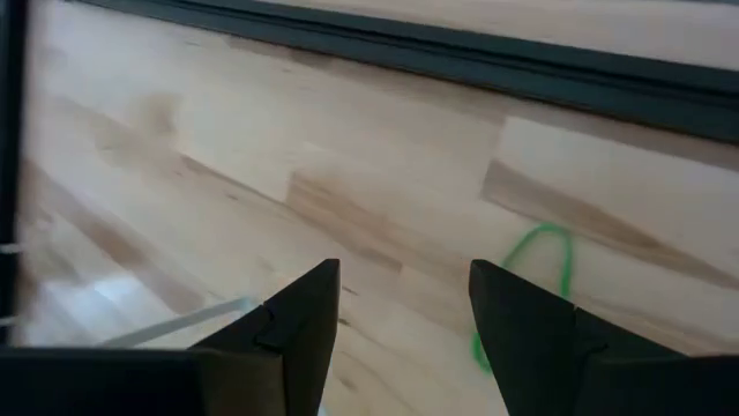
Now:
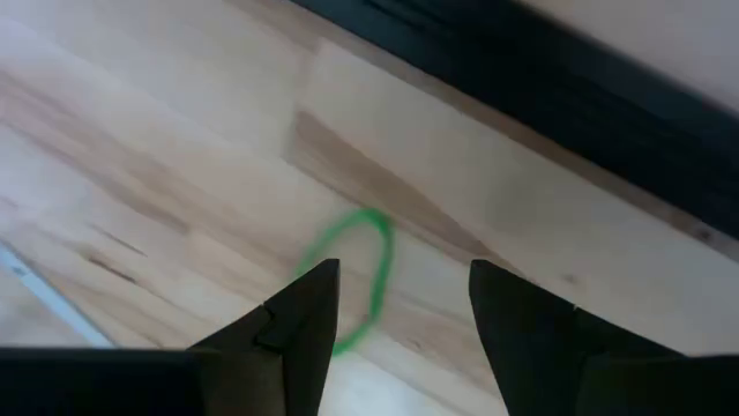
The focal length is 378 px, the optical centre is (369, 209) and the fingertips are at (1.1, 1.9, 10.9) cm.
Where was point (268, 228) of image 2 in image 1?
[464, 253]
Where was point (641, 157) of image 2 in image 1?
out of view
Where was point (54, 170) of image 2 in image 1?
[309, 236]
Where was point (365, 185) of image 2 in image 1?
[544, 206]
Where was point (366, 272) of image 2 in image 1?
[550, 279]
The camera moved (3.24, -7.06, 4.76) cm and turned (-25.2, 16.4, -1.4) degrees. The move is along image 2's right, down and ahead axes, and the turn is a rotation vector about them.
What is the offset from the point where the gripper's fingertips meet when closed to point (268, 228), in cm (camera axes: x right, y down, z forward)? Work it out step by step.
In image 1: (464, 253)
Lens distortion: small
Corrected for the turn = (464, 253) rotated by (25.2, -16.4, 1.4) degrees = (355, 83)
Disparity in y = 83 - 228 = -145 px
Pixels from centre = 83 - 209 = -126 px
Depth = (focal length × move down - pixels from centre × move ahead) / disparity = (378 × (-7.06) - (-126) × 4.76) / (-145) = (-2668.68 - (-599.76)) / (-145) = -2068.92 / (-145) = 14.3 cm
Right of the camera = (x - centre x) × depth / focal length = (268 - 369) × 14.3 / 378 = -3.8 cm
Down from the camera = (y - centre y) × depth / focal length = (228 - 209) × 14.3 / 378 = 0.7 cm
Offset = (right, down, depth) - fingertips = (-3.8, 0.7, 14.3) - (1.1, 1.9, 10.9) = (-4.9, -1.2, 3.4) cm
Would the fingertips close on that exact spot? no
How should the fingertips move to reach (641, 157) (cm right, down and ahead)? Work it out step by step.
In image 1: out of view, so can't triangulate
Depth by eye ≈ 9.7 cm
Right of the camera = (x - centre x) × depth / focal length = (641 - 369) × 9.7 / 378 = 7.0 cm
Down from the camera = (y - centre y) × depth / focal length = (157 - 209) × 9.7 / 378 = -1.3 cm
Offset = (right, down, depth) - fingertips = (7.0, -1.3, 9.7) - (1.1, 1.9, 10.9) = (5.9, -3.2, -1.2) cm
Would the fingertips close on that exact spot? no
